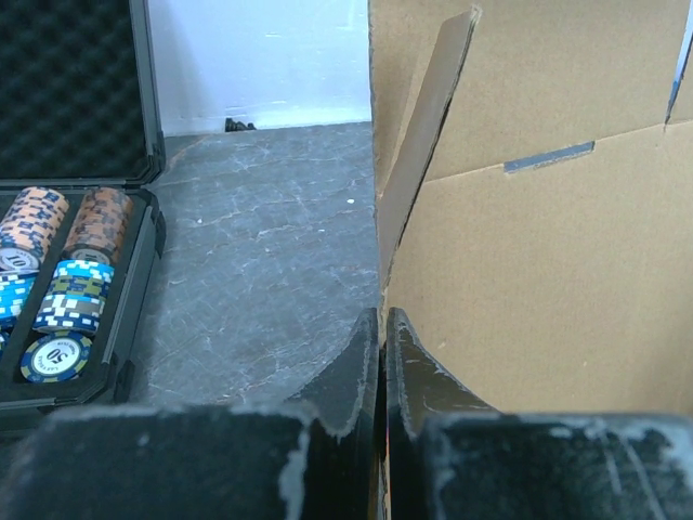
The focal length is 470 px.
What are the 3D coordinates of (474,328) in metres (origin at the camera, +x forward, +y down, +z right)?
(0.186, 0.028, 0.052)

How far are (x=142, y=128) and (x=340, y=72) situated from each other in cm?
26.5

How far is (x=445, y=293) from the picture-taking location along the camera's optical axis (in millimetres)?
174

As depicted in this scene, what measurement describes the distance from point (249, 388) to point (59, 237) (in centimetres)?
19.5

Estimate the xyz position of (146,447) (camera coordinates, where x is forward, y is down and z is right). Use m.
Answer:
(0.033, 0.013, -0.014)

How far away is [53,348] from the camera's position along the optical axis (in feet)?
1.087

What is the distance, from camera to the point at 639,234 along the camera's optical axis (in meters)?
0.185

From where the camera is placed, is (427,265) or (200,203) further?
(200,203)

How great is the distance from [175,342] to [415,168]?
0.317 meters

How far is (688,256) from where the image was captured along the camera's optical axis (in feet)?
0.646

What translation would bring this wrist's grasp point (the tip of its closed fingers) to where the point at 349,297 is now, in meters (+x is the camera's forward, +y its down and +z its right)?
(0.284, 0.015, -0.009)

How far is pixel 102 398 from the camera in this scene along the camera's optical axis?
314 millimetres

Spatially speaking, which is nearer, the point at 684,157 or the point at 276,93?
the point at 684,157

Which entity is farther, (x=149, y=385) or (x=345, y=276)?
(x=345, y=276)

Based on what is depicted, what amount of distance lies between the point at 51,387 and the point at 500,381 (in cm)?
27.7

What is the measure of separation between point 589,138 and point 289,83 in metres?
0.499

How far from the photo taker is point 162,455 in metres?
0.033

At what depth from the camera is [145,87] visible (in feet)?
1.412

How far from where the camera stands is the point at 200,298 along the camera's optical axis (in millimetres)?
426

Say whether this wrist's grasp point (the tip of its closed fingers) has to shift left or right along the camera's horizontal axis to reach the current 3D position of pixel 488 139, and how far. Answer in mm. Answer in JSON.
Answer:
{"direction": "right", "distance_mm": 35}

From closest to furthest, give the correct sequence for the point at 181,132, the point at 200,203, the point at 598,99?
the point at 598,99, the point at 200,203, the point at 181,132

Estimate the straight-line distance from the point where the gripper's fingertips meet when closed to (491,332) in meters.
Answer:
0.063

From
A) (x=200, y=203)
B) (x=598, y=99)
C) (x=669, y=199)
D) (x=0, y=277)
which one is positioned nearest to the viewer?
(x=598, y=99)

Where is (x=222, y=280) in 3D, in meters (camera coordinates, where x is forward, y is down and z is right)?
(0.440, 0.018, -0.112)

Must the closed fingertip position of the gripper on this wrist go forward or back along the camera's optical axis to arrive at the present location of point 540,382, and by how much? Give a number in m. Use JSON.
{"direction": "forward", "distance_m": 0.061}

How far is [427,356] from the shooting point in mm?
104

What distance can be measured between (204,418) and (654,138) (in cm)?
19.4
